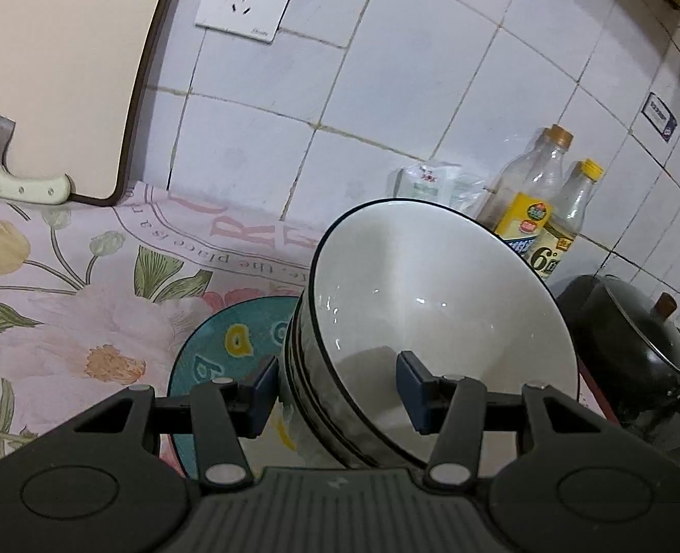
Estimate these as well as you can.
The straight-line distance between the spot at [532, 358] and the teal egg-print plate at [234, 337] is 0.189 m.
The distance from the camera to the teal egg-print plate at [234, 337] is 0.257 m.
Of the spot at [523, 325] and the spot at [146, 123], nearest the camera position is the spot at [523, 325].
